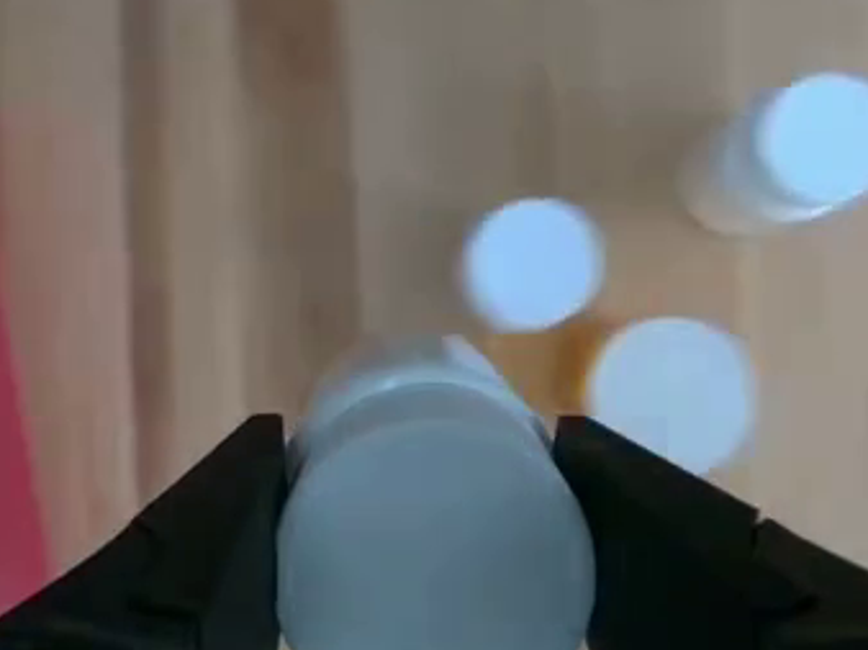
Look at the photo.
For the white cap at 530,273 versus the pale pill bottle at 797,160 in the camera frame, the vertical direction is down.
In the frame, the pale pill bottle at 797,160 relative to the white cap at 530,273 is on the right.
